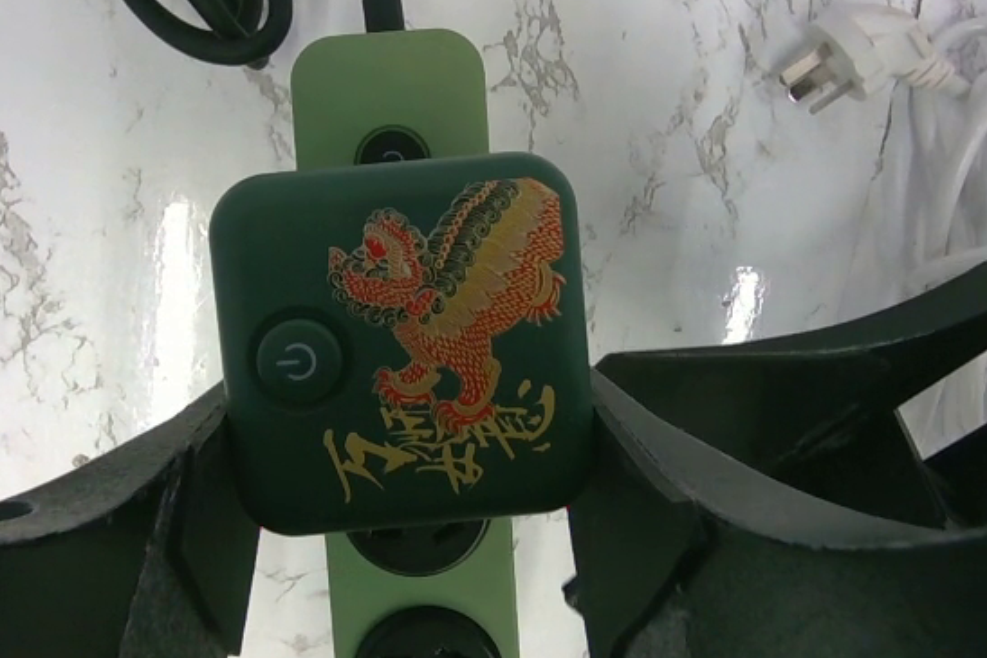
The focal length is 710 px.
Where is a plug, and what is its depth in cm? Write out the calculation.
Location: (870, 45)
Opposite edges: (863, 4), (874, 92)
Apparent size = √((874 − 863)² + (92 − 4)²) = 89 px
True size ≈ 3.1 cm
Distance = focal length × true size ÷ apparent size = 710 × 3.1 ÷ 89 = 24.7 cm
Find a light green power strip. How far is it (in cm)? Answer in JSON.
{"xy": [417, 80], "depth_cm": 15.7}
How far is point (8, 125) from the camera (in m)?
0.238
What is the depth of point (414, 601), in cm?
17.1
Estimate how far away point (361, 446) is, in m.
0.108
